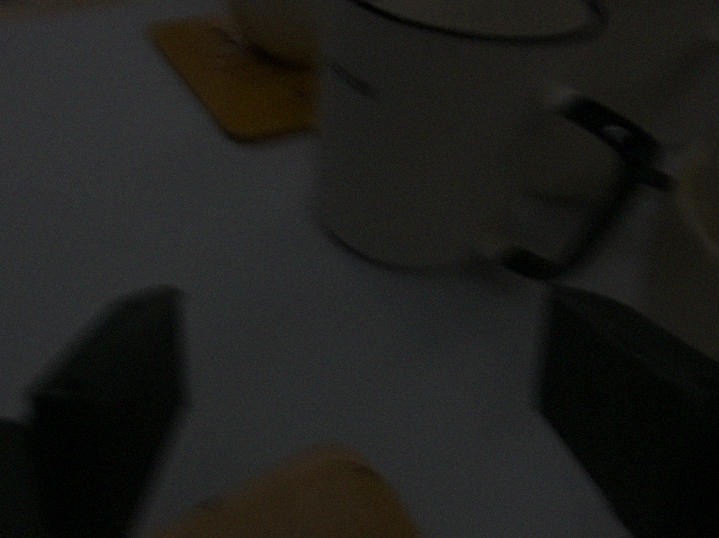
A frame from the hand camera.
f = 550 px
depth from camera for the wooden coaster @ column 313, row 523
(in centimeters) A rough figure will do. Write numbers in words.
fourteen centimetres
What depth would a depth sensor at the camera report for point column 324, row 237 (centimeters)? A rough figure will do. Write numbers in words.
twenty-three centimetres
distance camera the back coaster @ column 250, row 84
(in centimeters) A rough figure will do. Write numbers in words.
thirty centimetres
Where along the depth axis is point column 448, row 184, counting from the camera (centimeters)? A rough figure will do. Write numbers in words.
nineteen centimetres
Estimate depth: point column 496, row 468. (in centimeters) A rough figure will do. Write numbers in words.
seventeen centimetres
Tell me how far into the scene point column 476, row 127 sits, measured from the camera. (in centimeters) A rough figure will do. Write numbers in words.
seventeen centimetres
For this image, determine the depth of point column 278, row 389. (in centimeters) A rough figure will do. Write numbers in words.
eighteen centimetres
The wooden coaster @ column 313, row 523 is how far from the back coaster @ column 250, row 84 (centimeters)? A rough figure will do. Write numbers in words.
twenty-four centimetres
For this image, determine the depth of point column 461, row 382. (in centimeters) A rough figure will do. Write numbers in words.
nineteen centimetres
